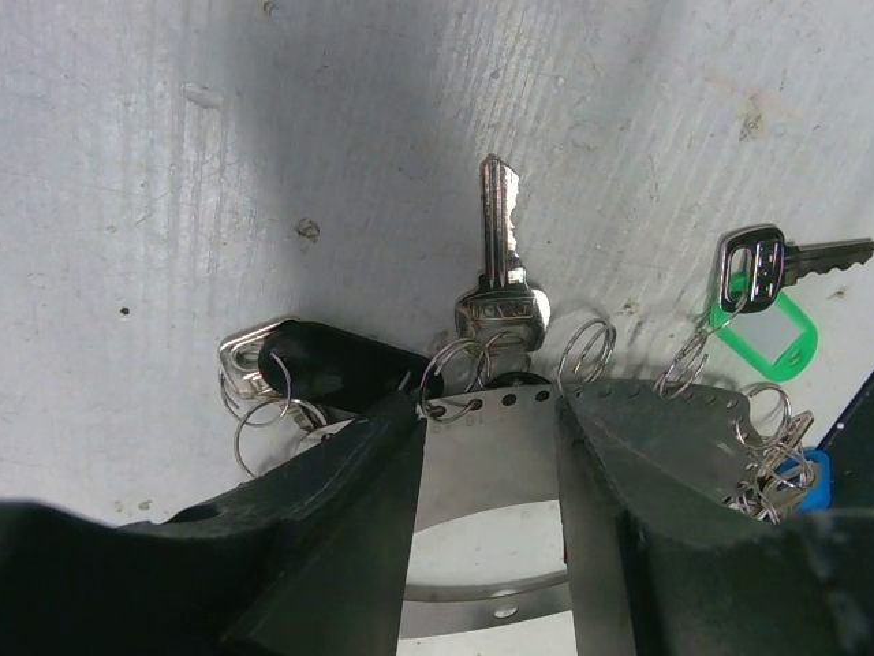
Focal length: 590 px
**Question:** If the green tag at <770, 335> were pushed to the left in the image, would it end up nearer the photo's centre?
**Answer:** yes

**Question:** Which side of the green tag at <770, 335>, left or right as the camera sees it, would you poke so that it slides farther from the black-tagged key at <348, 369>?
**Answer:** left

